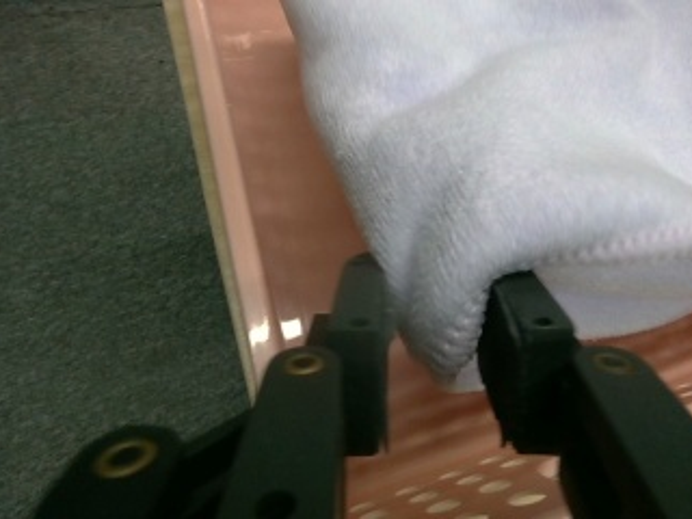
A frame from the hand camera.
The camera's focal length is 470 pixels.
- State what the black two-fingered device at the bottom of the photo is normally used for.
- It is used for gripping and picking up objects.
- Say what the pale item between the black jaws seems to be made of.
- It seems to be made of soft, fuzzy fabric.
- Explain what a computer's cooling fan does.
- It moves air through the computer to carry heat away from its parts.
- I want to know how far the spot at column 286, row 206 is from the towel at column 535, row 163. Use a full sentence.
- As the crow flies, the spot at column 286, row 206 to the towel at column 535, row 163 is 12.8 cm.
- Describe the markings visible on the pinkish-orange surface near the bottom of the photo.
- It has a group of pale, rounded spots.
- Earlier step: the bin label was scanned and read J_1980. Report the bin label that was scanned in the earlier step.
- J_1980
